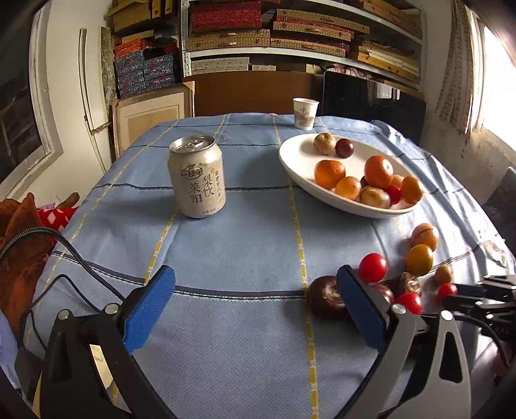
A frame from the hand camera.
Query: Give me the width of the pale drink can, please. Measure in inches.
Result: 2.4 inches
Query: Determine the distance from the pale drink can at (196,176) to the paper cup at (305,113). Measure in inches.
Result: 16.3 inches
